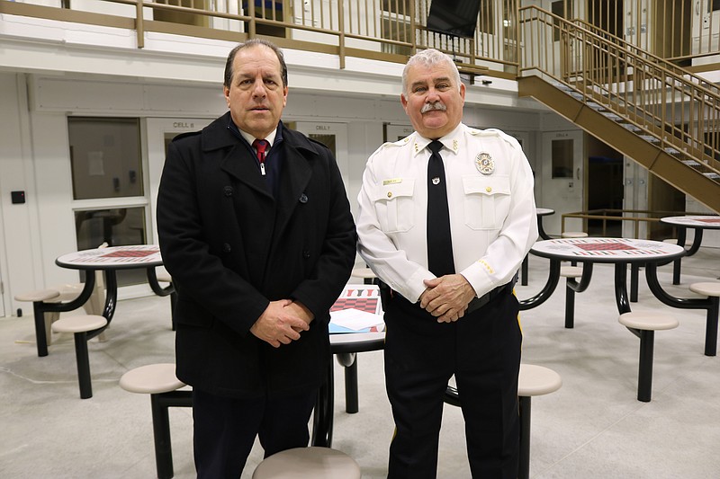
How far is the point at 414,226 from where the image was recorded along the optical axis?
1.86 meters

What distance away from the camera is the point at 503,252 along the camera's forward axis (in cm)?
181

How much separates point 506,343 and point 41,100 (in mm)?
5393

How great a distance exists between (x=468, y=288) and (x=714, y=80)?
7711mm

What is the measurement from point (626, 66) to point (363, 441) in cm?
573

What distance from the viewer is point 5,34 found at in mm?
4227

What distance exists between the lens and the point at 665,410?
3213mm

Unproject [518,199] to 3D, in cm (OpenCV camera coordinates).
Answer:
(52, -13, 188)

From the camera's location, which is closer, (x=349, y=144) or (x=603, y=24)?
(x=349, y=144)

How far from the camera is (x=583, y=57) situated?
23.8ft

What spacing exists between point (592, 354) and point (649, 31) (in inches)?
291

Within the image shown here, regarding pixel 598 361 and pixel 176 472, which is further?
pixel 598 361

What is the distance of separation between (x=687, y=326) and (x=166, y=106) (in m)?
5.59

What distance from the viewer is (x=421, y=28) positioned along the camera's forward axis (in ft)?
24.4

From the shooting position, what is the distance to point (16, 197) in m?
5.59

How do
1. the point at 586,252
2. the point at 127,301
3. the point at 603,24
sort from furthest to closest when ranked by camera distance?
the point at 603,24 → the point at 127,301 → the point at 586,252

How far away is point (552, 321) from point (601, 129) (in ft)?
10.7

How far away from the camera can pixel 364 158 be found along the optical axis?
27.5ft

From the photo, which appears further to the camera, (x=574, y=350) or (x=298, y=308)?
(x=574, y=350)

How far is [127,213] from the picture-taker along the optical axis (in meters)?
6.40

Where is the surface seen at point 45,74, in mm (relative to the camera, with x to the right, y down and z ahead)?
(-2879, -1516, 5250)

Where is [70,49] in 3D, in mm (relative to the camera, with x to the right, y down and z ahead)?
(-2312, -1517, 4582)

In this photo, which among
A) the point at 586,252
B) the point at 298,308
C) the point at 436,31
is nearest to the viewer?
the point at 298,308
